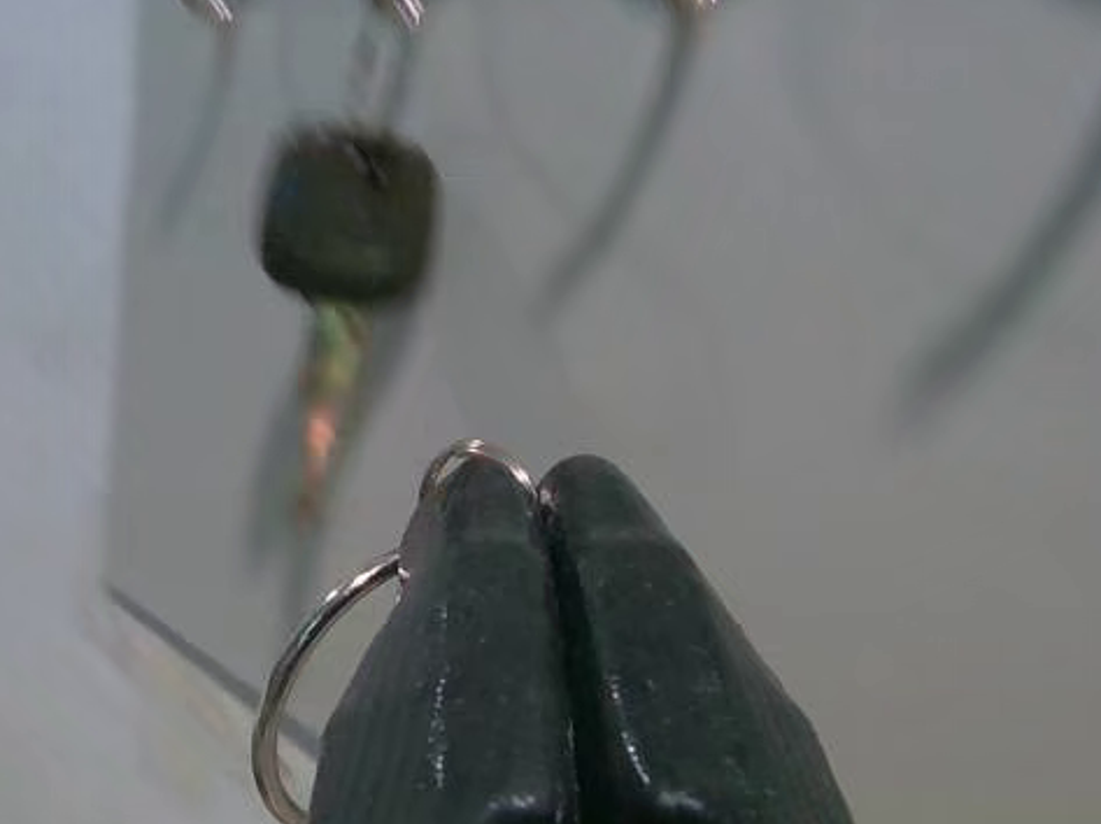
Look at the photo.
**Question:** How wide is the black car key @ x=350, y=194, for grasping purposes (mm)?
**Answer:** ~32 mm

**Question:** Guess how far the black car key @ x=350, y=194 is from the lens. Measure in mm.
**Answer:** ~173 mm

